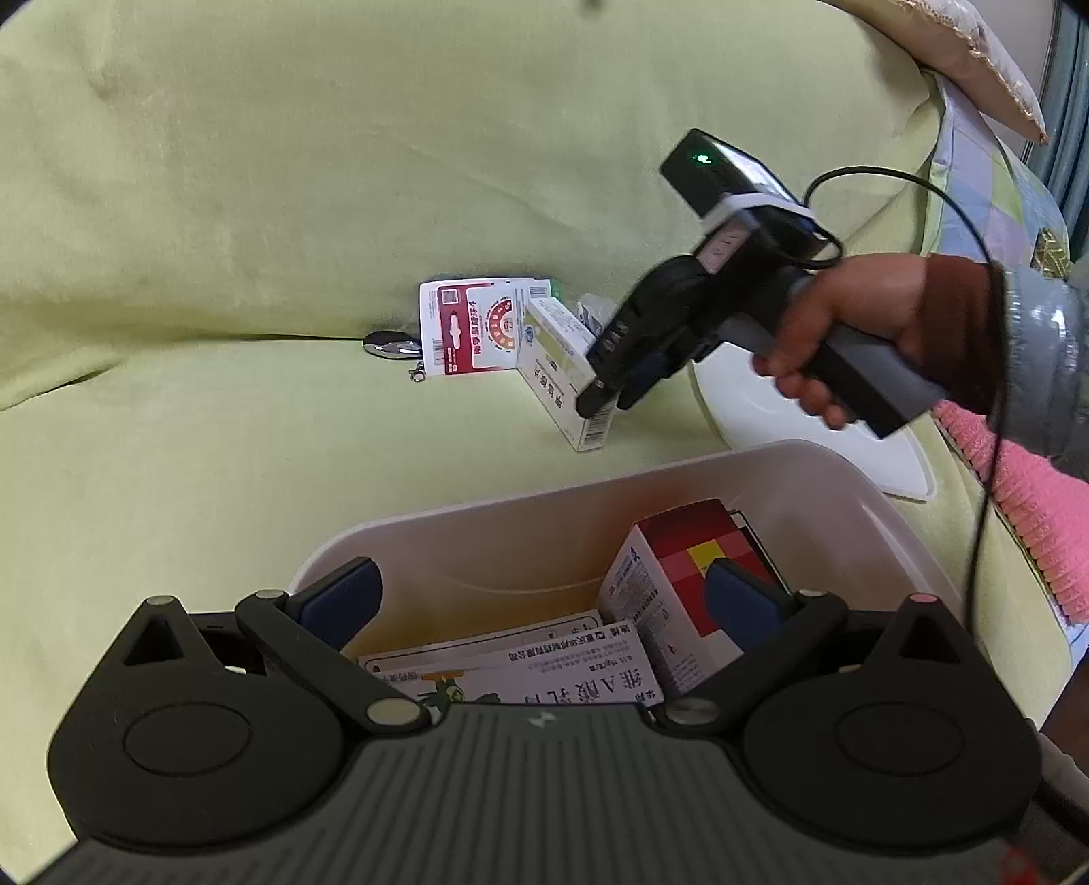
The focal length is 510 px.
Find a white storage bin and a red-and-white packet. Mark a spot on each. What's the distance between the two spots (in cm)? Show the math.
White storage bin: at (467, 570), depth ≈ 20.8 cm
Red-and-white packet: at (470, 320), depth ≈ 43.4 cm
Difference across the image ≈ 16.4 cm
Depth difference = 43.4 - 20.8 = 22.6 cm
Distance = √(difference across the image² + depth difference²) = √(16.4² + 22.6²) = 27.9 cm
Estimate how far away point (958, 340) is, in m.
0.166
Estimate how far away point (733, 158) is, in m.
0.207
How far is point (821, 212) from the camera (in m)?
0.467
